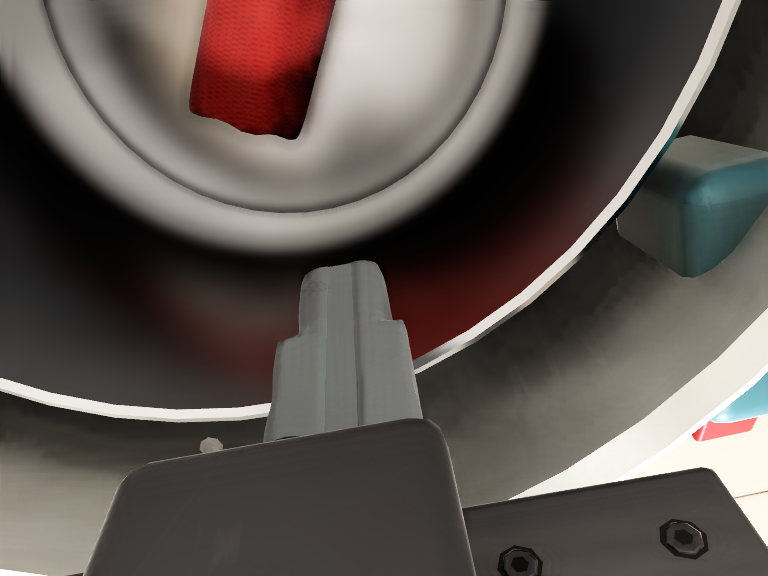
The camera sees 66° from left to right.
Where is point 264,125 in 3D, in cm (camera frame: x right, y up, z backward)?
(-5.7, 7.8, -28.2)

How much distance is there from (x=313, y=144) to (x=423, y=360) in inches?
8.37

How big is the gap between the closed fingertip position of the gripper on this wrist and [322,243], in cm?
13.3

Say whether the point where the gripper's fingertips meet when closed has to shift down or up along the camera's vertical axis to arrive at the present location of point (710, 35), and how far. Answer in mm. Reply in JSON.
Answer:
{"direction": "up", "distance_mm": 61}

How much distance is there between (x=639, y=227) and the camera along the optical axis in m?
0.17

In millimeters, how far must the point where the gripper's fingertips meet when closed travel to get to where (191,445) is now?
75

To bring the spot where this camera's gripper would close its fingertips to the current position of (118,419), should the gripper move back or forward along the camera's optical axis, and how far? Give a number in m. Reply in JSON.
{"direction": "forward", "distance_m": 0.037}

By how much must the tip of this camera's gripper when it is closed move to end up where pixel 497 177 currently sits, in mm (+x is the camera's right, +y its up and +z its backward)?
(52, 47, -66)

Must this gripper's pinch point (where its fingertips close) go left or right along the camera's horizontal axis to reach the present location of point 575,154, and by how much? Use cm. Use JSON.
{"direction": "right", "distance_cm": 6.5}

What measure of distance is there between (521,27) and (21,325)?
242 millimetres

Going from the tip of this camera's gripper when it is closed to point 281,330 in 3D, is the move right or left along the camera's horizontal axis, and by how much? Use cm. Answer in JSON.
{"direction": "left", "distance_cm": 2.6}

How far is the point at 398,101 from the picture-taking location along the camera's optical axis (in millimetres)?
329

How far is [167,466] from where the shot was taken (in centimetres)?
5.5

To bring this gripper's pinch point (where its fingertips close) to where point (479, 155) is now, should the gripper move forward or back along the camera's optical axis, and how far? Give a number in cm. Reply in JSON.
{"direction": "forward", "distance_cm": 10.4}

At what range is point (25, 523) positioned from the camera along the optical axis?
0.15m

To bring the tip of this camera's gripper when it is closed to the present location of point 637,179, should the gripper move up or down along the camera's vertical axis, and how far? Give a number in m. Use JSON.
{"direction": "up", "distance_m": 0.031}

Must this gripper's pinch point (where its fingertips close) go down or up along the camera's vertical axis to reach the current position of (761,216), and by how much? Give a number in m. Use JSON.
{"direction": "up", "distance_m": 0.022}

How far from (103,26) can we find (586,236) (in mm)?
287

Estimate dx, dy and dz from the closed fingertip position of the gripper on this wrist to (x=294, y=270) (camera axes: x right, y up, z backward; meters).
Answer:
(-0.030, 0.013, -0.098)

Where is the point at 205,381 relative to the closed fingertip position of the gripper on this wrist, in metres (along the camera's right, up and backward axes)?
(-0.043, -0.022, -0.015)
